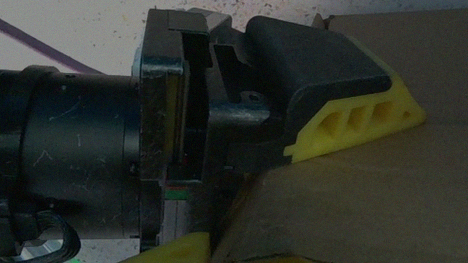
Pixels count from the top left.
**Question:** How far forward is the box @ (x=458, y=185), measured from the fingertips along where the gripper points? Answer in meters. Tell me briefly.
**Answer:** 0.006 m along the approach axis.

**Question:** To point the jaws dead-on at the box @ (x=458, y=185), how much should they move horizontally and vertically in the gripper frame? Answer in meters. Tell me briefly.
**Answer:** Roughly 0.057 m right and 0.015 m up.

